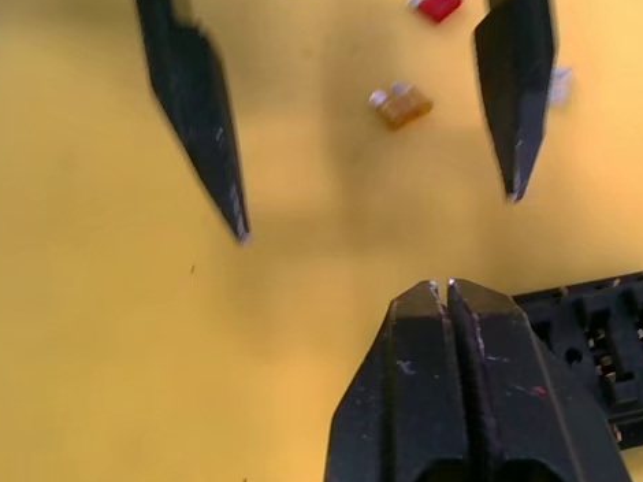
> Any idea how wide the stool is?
Not in frame.
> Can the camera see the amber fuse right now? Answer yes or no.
Yes.
